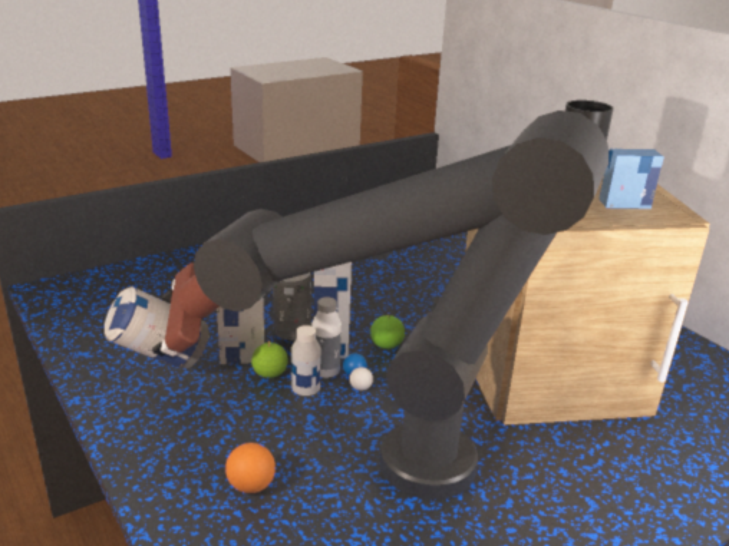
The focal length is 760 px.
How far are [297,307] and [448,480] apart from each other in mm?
447

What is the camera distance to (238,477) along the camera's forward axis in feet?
3.257

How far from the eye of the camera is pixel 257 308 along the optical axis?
1.255 m

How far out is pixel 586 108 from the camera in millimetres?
1208

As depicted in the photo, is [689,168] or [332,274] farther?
[689,168]

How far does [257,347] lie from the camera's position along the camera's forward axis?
1263mm

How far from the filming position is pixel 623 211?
110.9 centimetres

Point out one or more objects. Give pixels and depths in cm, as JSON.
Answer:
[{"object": "box", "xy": [630, 178], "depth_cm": 109.7}, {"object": "jar", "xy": [292, 305], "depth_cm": 133.0}, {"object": "bottle", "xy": [306, 361], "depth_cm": 119.8}]

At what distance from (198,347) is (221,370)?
10.8 cm

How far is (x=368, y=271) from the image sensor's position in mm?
1625

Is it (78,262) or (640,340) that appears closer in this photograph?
(640,340)

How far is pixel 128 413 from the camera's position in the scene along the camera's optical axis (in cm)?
116.8

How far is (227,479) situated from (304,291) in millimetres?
389

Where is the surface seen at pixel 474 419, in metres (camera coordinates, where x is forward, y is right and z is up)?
(1.194, 0.172, -0.230)

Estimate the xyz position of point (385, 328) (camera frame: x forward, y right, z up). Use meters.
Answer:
(1.331, 0.036, -0.098)

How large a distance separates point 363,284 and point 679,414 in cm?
64.5

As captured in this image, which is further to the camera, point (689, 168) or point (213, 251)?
point (689, 168)

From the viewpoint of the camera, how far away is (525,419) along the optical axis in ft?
3.877
